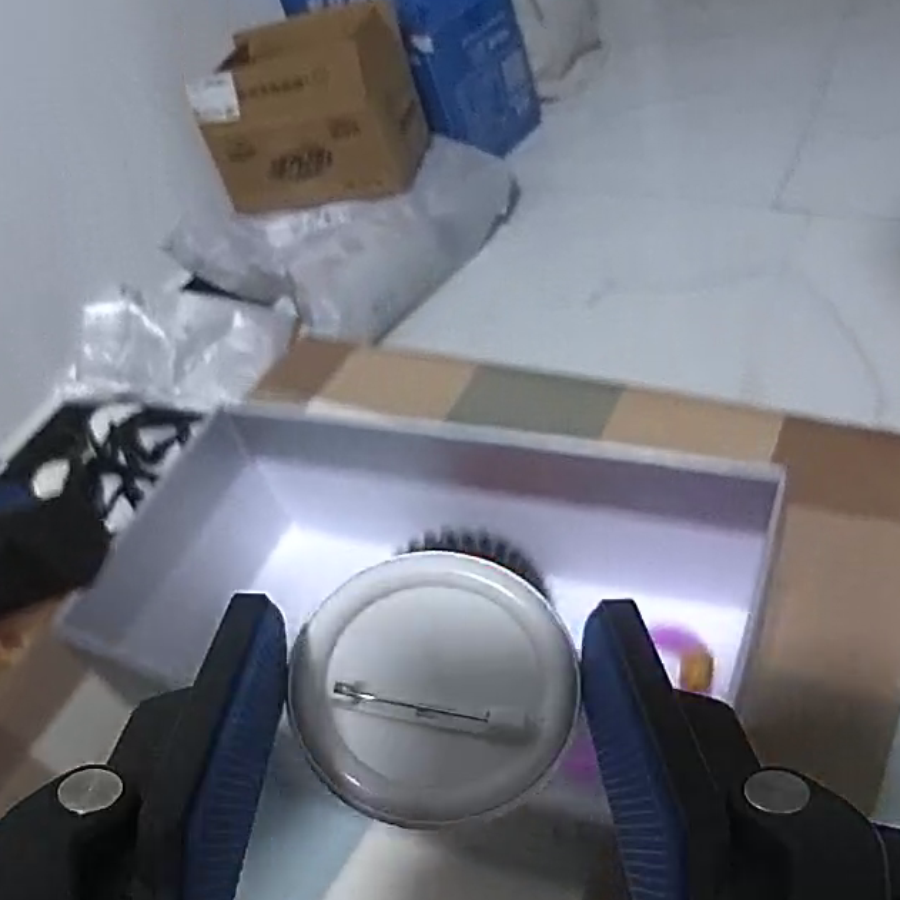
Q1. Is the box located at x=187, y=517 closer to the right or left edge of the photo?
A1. left

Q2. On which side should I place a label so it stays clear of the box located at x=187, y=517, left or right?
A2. right

